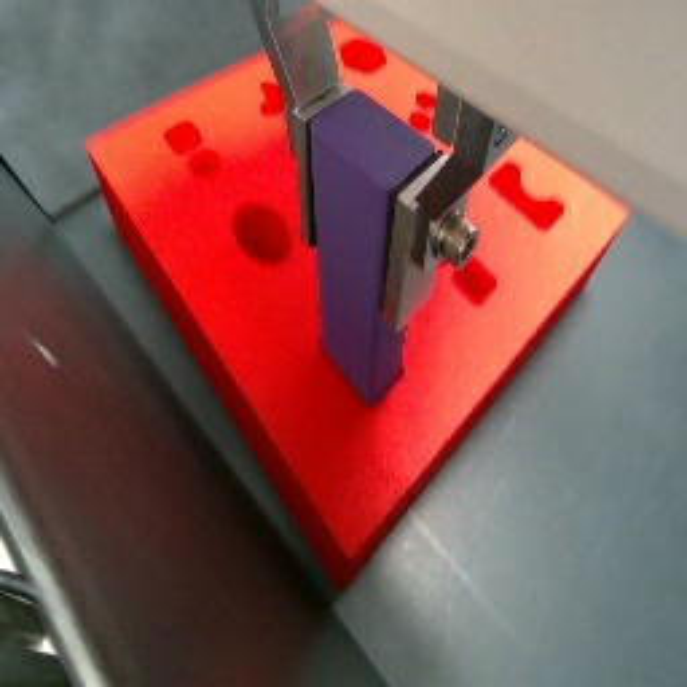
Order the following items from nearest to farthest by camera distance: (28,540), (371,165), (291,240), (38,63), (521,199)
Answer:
(28,540) < (371,165) < (291,240) < (521,199) < (38,63)

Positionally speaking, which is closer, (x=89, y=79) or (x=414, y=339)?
(x=414, y=339)

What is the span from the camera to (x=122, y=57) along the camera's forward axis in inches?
11.75

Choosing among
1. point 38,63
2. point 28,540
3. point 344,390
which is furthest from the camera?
point 38,63

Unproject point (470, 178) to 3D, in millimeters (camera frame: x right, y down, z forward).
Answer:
(35, -32, 107)

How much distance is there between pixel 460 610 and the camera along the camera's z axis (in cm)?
19.3

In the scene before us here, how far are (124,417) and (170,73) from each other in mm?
260

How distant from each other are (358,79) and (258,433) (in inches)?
8.02

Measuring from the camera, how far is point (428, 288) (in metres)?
0.137

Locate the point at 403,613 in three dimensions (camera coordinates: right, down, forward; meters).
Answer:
(0.031, 0.091, 0.191)

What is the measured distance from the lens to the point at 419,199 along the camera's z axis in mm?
109

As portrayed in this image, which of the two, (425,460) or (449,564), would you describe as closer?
(425,460)

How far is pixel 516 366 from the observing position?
0.723 ft

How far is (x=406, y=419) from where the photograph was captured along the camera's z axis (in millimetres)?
178

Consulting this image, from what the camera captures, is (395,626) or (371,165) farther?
(395,626)

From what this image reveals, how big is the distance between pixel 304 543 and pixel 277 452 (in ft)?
0.157

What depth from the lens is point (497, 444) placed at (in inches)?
9.08

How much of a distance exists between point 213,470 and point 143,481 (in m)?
0.076

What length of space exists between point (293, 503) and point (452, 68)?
154mm

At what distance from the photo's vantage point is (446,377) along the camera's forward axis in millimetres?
188

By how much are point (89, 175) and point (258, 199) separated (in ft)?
0.483

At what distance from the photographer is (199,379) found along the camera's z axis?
0.774 ft

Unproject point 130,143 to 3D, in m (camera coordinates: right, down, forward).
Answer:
(-0.120, -0.089, 0.243)
